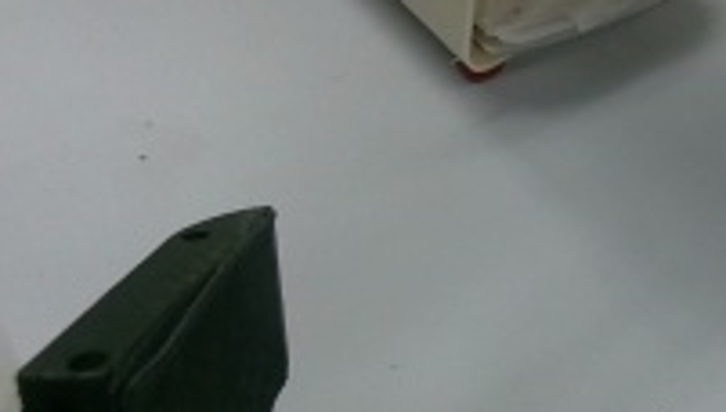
**How far is the point at (677,16) from where the picture was taken (centimeters)?**
About 28.0 cm

**how far is the point at (677,16) from the point at (178,301) in real life
(in centimeters)**
About 25.5 cm

**Farther one, the point at (178,301) or the point at (99,121)?**
The point at (99,121)

